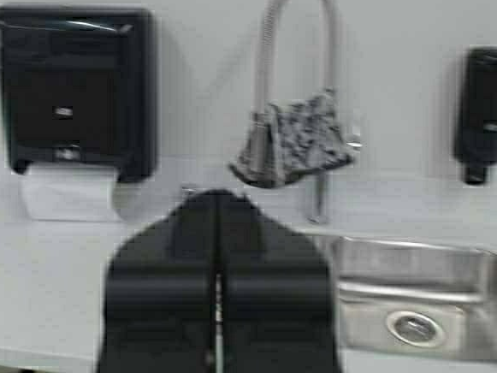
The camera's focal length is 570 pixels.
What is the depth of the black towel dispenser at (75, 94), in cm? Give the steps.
Physical span ≈ 29.2 cm
Edge pixels: (75, 7), (75, 162)
Apparent span = 162 - 7 = 155 px
Depth = focal length × physical span / apparent span = 570 × 29.2 / 155 = 107.4 cm
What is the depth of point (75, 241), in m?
1.085
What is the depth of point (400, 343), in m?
1.058
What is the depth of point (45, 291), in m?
0.926
